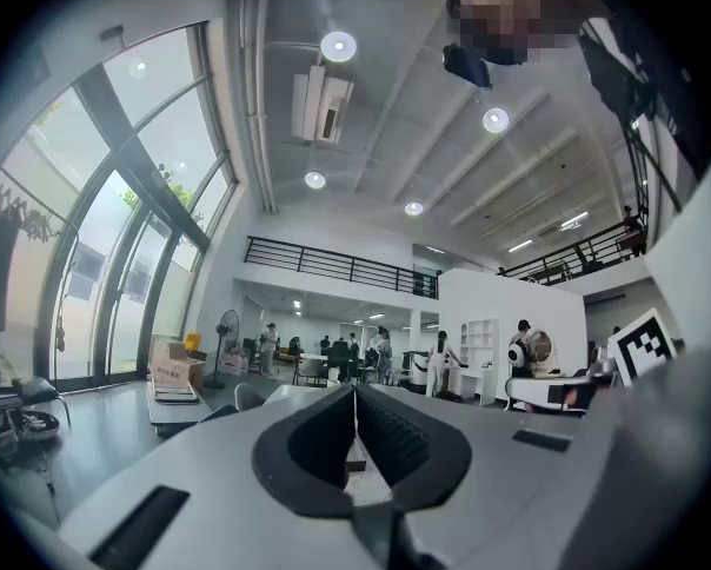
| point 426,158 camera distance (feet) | 14 |
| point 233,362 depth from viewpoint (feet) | 11 |
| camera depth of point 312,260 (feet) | 16 |
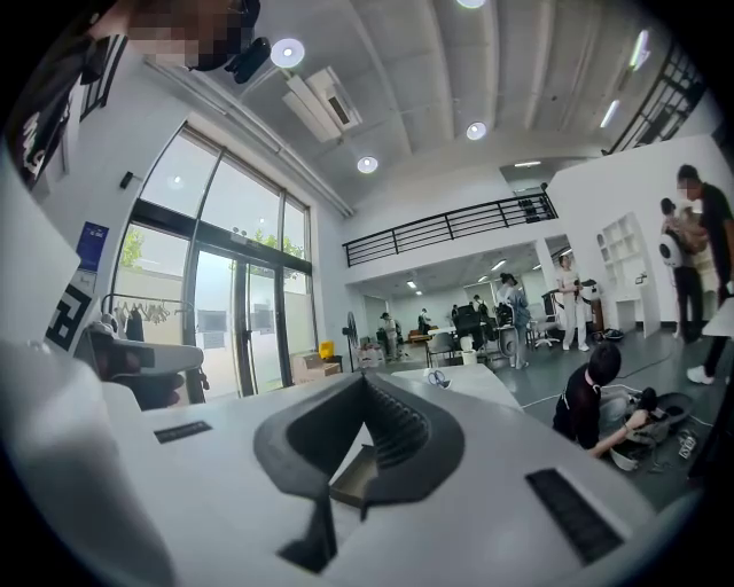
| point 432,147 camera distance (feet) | 14 |
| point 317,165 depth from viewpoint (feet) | 14 |
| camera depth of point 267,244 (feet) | 10 |
